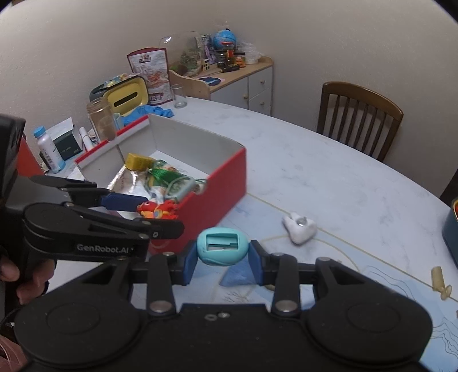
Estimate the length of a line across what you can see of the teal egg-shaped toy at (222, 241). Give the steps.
True size: about 2.6 cm
Edges: (221, 266), (223, 227)
Apparent size = sqrt((223 - 221)^2 + (266 - 227)^2) = 39 px
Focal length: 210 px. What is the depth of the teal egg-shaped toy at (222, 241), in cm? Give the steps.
Distance = focal length * true size / apparent size = 210 * 2.6 / 39 = 14.0 cm
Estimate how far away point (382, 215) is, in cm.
35.0
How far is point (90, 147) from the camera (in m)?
0.558
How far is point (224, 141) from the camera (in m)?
0.359
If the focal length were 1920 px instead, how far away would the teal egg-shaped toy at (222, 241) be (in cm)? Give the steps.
Distance = focal length * true size / apparent size = 1920 * 2.6 / 39 = 128.0 cm
